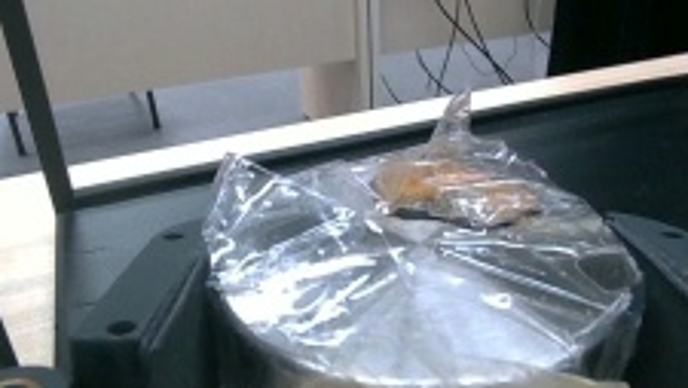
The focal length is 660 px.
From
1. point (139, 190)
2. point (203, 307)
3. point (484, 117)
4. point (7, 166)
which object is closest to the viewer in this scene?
point (203, 307)

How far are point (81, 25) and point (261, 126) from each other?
0.857 metres

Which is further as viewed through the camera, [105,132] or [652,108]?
[105,132]

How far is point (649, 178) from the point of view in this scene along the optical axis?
312mm

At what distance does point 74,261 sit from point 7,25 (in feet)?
0.325

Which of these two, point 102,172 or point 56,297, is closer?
point 56,297

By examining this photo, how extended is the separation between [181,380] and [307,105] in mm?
2227

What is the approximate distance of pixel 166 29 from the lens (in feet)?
4.985

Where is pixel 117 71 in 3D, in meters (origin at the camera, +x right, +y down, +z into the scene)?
(-0.514, -0.278, 1.528)

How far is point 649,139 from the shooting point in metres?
0.352

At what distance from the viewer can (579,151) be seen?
1.123 ft

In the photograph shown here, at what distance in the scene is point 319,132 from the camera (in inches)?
15.97

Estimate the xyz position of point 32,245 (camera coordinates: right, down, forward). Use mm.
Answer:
(-142, 24, 305)

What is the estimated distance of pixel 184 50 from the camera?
1558 mm

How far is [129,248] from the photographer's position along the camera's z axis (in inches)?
10.89

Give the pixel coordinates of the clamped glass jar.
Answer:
(420, 319)

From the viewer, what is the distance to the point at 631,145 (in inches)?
13.68

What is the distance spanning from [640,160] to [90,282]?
0.263 metres
